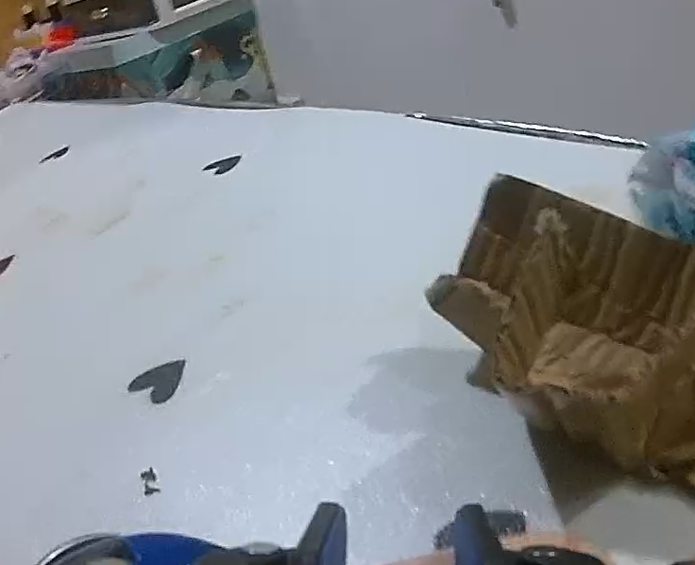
What's the camera-distance offset of the point at x=685, y=38 beyond the point at x=248, y=354? Reply in plain English.
Estimated 49.8 centimetres.
Need depth of the point at x=3, y=367 from the camera. Reply in plain English.
I'd say 33.9 centimetres.
How far is the point at x=401, y=299 from where the picture was taken? Reply in plain English.
29.5 centimetres.
Report the depth value at the point at x=161, y=388. Reply in plain English.
About 28.7 centimetres from the camera.
Tell me how far it is between the point at x=248, y=354 and the point at x=194, y=383. Reply in plain English.
About 2.6 centimetres.
